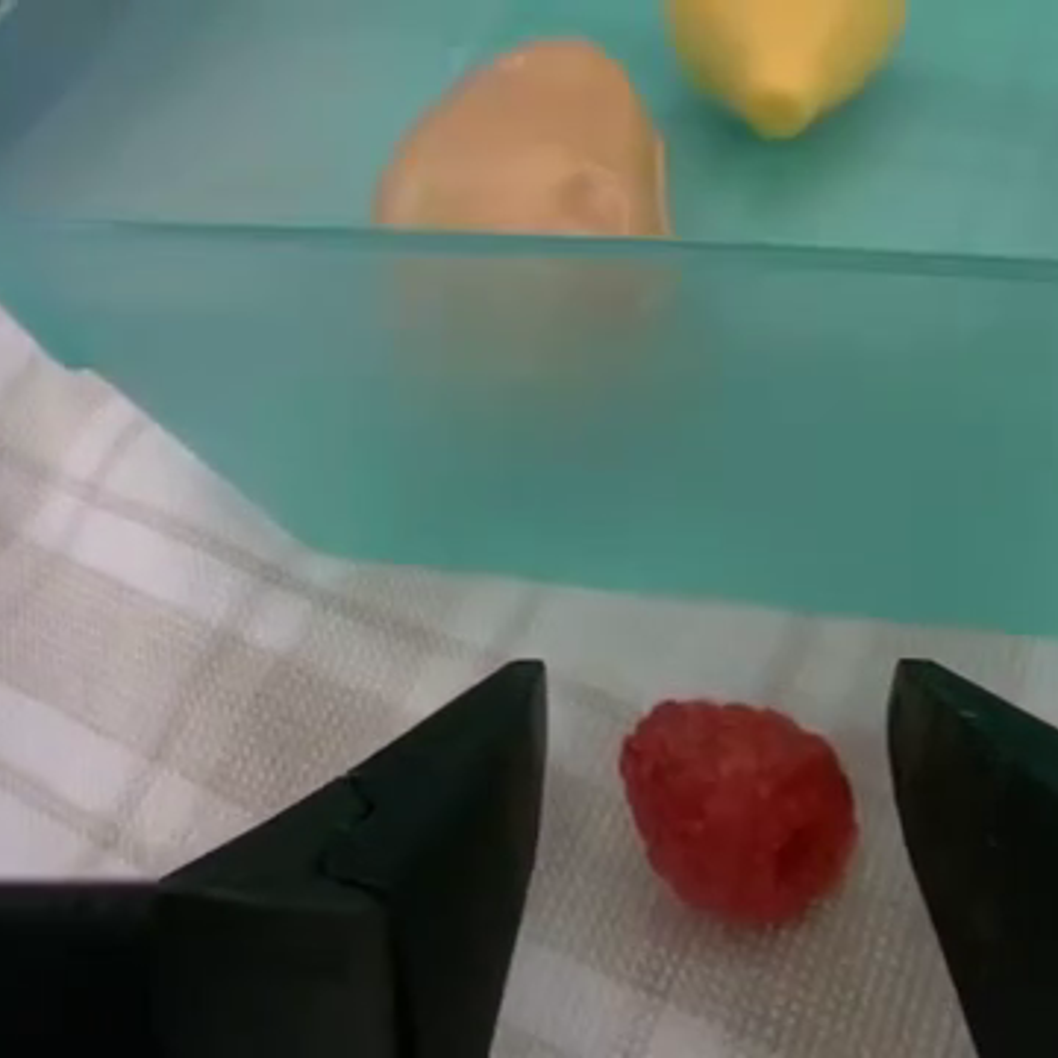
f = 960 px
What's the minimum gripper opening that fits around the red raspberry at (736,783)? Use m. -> 0.023 meters.
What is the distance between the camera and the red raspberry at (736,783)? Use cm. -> 10.3 centimeters.
